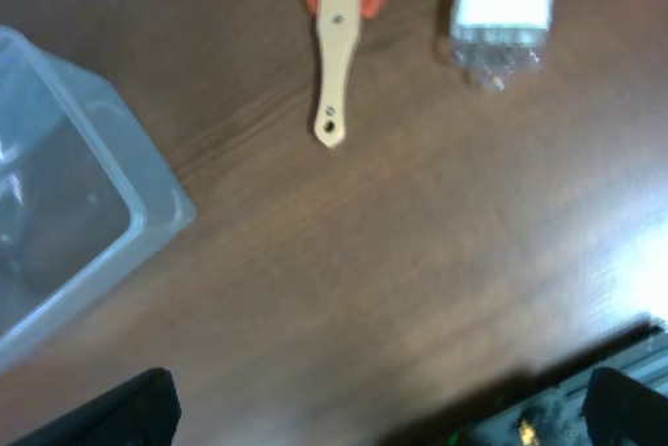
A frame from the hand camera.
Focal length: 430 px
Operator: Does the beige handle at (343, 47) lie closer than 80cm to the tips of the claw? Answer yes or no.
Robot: Yes
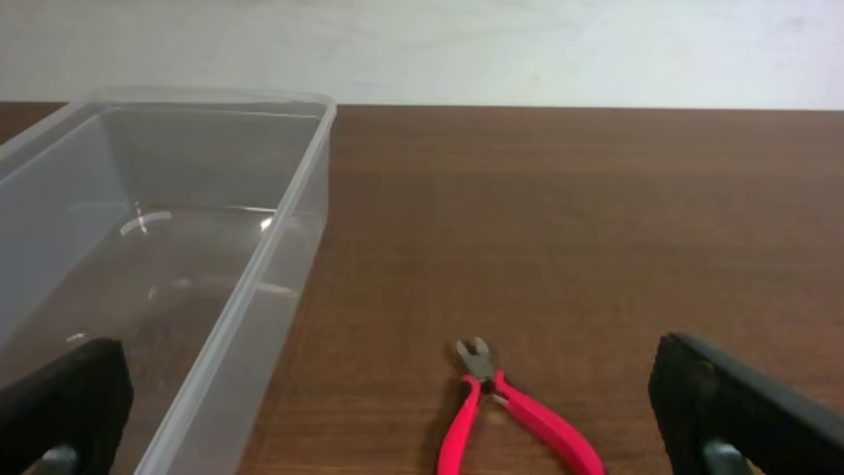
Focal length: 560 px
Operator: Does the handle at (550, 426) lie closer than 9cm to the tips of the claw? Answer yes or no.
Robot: No
